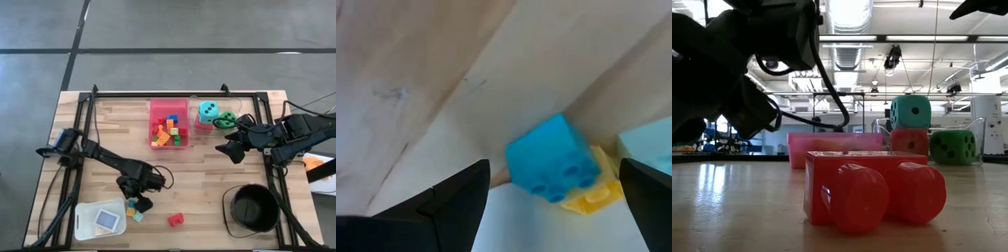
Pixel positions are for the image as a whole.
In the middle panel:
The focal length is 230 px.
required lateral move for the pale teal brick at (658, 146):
right
